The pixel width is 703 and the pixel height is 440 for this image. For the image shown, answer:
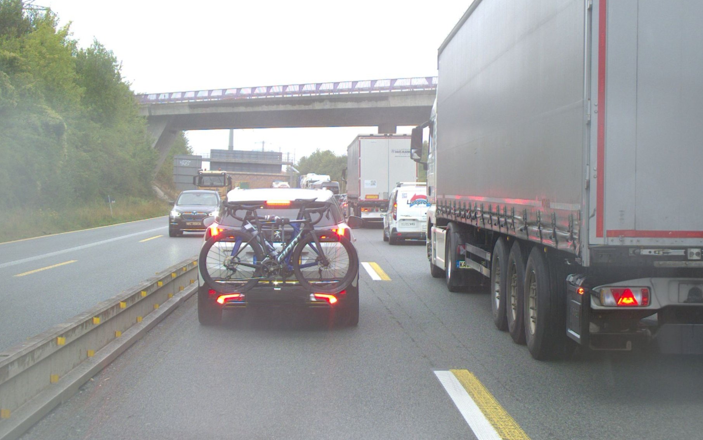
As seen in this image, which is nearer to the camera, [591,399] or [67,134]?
[591,399]

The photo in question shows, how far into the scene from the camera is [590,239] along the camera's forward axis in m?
9.22

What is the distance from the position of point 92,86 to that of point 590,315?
70.0 meters

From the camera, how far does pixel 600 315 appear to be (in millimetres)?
9263

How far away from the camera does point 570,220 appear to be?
9.21m

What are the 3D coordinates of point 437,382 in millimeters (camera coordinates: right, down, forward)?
(683, 1289, 10616)

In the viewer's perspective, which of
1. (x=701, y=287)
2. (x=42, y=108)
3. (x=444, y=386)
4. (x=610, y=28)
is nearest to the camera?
(x=610, y=28)

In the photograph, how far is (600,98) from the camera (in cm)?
915

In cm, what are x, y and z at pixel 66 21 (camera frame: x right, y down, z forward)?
(-1693, -1166, 7880)

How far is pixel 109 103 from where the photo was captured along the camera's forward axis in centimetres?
7758

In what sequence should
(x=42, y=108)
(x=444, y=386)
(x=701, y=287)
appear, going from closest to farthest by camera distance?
(x=444, y=386)
(x=701, y=287)
(x=42, y=108)

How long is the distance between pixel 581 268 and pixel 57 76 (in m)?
67.7

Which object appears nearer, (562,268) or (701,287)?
(562,268)

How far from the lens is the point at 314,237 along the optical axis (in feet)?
44.8

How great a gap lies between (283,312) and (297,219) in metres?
0.98

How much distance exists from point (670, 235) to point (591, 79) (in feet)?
3.92

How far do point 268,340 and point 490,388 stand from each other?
3.77 m

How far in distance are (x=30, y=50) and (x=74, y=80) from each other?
291 cm

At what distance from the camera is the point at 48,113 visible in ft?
201

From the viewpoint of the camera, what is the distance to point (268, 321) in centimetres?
1362

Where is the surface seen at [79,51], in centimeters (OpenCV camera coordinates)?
(-1588, -979, 7763)

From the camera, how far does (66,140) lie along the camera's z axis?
62393 mm
